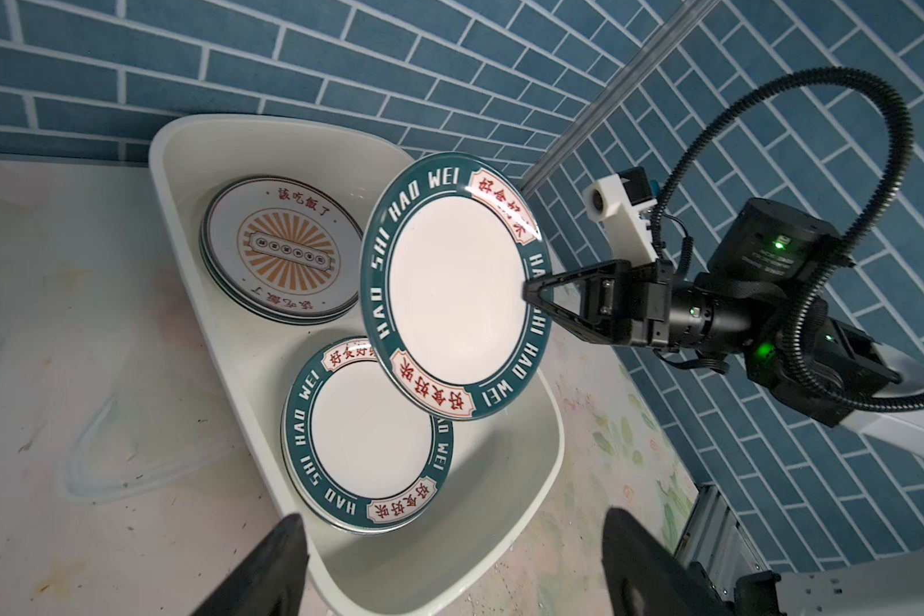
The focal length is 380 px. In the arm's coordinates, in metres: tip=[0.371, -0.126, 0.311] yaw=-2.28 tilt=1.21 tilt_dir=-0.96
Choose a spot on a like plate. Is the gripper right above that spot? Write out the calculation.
Like plate: at (370, 436)
Going straight down, the gripper lands at: (228, 600)
Gap right in the picture: about 0.092 m
Gap up in the picture: about 0.131 m
Picture right, in the arm's axes = (cos(yaw), sin(yaw)) = (cos(-2.28), sin(-2.28)) = (-0.651, -0.759)
Picture up, in the arm's axes = (-sin(yaw), cos(yaw)) = (0.759, -0.651)
Move = gap right * picture right + gap up * picture up = 0.092 * (-0.651, -0.759) + 0.131 * (0.759, -0.651) = (0.040, -0.155) m
Target = tip + move = (0.371, -0.126) + (0.040, -0.155) = (0.411, -0.281) m
Distance to move = sqrt(0.040^2 + (-0.155)^2) = 0.160 m
Lined up (within 0.02 m)? 0.160 >= 0.02, so no
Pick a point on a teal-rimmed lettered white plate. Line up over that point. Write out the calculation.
Teal-rimmed lettered white plate: at (454, 286)
Going straight down, the gripper lands at: (228, 600)
Gap right in the picture: about 0.066 m
Gap up in the picture: about 0.171 m
Picture right, in the arm's axes = (cos(yaw), sin(yaw)) = (cos(-2.28), sin(-2.28)) = (-0.651, -0.759)
Picture up, in the arm's axes = (-sin(yaw), cos(yaw)) = (0.759, -0.651)
Move = gap right * picture right + gap up * picture up = 0.066 * (-0.651, -0.759) + 0.171 * (0.759, -0.651) = (0.087, -0.161) m
Target = tip + move = (0.371, -0.126) + (0.087, -0.161) = (0.458, -0.287) m
Distance to move = sqrt(0.087^2 + (-0.161)^2) = 0.183 m
Lined up before moving (within 0.02 m)? 0.183 >= 0.02, so no
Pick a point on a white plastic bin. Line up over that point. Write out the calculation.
White plastic bin: at (169, 168)
Going straight down, the gripper lands at: (228, 600)
Gap right in the picture: about -0.156 m
Gap up in the picture: about 0.291 m
Picture right, in the arm's axes = (cos(yaw), sin(yaw)) = (cos(-2.28), sin(-2.28)) = (-0.651, -0.759)
Picture up, in the arm's axes = (-sin(yaw), cos(yaw)) = (0.759, -0.651)
Move = gap right * picture right + gap up * picture up = -0.156 * (-0.651, -0.759) + 0.291 * (0.759, -0.651) = (0.322, -0.071) m
Target = tip + move = (0.371, -0.126) + (0.322, -0.071) = (0.693, -0.197) m
Distance to move = sqrt(0.322^2 + (-0.071)^2) = 0.330 m
Lined up before moving (within 0.02 m)? 0.330 >= 0.02, so no
